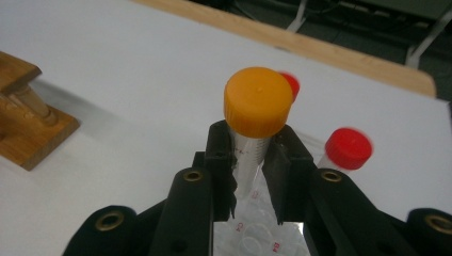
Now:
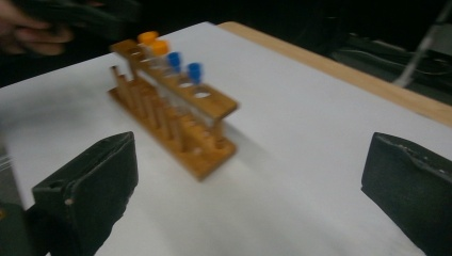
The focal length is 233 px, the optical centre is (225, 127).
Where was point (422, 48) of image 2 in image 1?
out of view
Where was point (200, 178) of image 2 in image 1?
[30, 165]
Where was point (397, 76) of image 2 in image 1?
[293, 18]
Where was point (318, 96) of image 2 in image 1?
[179, 45]
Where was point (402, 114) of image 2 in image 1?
[259, 50]
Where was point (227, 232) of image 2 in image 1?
[63, 215]
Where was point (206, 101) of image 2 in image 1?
out of view
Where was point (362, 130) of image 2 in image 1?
[221, 73]
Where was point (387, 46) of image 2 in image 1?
out of view
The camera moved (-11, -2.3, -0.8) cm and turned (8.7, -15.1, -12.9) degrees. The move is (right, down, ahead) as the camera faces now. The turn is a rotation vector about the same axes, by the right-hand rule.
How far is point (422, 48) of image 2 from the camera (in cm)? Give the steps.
In image 1: out of view, so can't triangulate
Depth ≈ 131.2 cm
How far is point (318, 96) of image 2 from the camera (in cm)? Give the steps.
In image 1: (179, 45)
Lens distortion: small
With the camera's turn undone = (179, 45) rotated by (-8.7, 15.1, 12.9) degrees = (256, 82)
Parallax in x = 256 − 318 = -62 px
Pixels from centre = 256 − 225 = 31 px
Depth = (focal length × move right − pixels from centre × move ahead) ÷ parallax = (233 × (-11) − 31 × (-0.8)) ÷ (-62) = (-2563 − (-24.8)) ÷ (-62) = -2538.2 ÷ (-62) = 40.9 cm
